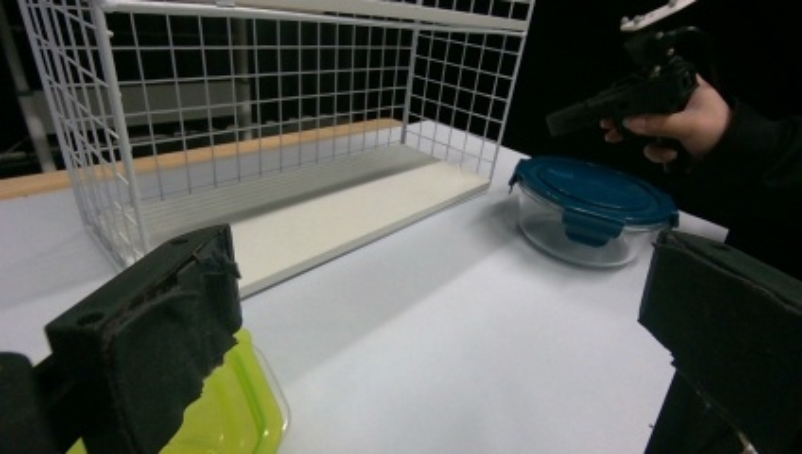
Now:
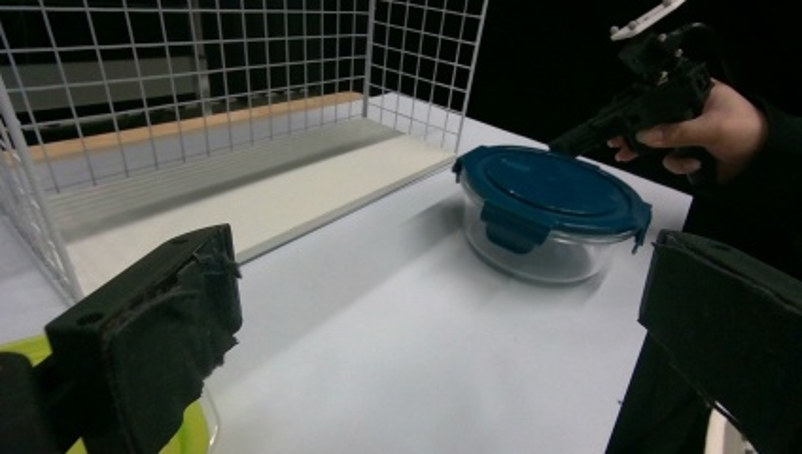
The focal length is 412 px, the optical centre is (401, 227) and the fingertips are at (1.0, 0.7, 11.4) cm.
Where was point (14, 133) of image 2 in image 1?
[122, 148]
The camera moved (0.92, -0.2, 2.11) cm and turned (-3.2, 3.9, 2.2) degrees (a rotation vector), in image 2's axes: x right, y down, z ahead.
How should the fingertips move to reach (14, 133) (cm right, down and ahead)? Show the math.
In image 1: (122, 148)
Lens distortion: small
Without the rotation = (122, 148) rotated by (3.2, -3.9, -2.2) degrees = (72, 131)
Shift in x = 72 - 14 = 58 px
Pixels from centre = 72 - 401 = -329 px
Depth = (focal length * move right - pixels from centre * move ahead) / shift = (412 * 0.92 - (-329) * 2.11) / 58 = (379.04 - (-694.19)) / 58 = 1073.23 / 58 = 18.5 cm
Right of the camera ~ -17.6 cm
Down from the camera ~ -4.2 cm
Offset = (right, down, depth) - fingertips = (-17.6, -4.2, 18.5) - (1.0, 0.7, 11.4) = (-18.6, -4.9, 7.1) cm
Would the fingertips close on that exact spot? no
